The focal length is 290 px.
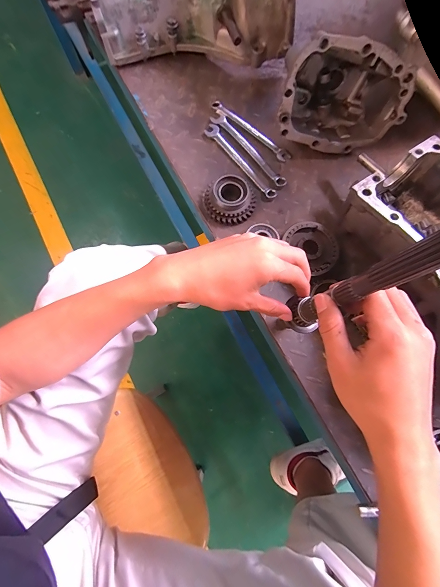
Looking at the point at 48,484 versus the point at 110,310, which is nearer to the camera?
the point at 110,310

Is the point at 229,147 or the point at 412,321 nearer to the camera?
the point at 412,321

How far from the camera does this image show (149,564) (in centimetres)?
39.8

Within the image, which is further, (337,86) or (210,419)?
(210,419)

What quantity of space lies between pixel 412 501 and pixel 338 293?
158mm

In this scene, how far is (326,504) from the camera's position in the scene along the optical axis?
1.514 feet

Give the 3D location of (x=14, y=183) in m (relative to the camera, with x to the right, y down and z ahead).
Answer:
(-0.841, -0.449, 1.202)

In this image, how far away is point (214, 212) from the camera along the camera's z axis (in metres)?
0.422

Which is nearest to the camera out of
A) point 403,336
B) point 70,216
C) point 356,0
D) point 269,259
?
point 403,336

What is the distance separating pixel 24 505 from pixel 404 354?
51.9 cm

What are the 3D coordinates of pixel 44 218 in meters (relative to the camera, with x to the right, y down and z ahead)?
(-0.693, -0.297, 1.159)

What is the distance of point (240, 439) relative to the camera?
3.194 ft

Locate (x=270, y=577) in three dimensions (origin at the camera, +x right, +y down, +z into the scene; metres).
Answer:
(0.057, 0.320, 0.331)

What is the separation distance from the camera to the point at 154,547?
1.402ft

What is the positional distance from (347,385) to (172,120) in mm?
458

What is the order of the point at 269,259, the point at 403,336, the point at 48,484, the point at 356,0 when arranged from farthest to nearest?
the point at 356,0
the point at 48,484
the point at 269,259
the point at 403,336

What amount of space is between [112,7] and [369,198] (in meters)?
0.461

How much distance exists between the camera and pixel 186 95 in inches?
18.87

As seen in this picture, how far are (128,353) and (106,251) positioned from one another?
147mm

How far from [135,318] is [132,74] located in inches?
17.07

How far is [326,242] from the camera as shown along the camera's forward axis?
404mm

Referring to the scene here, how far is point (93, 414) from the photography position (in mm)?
431

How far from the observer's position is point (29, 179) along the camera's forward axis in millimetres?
1205
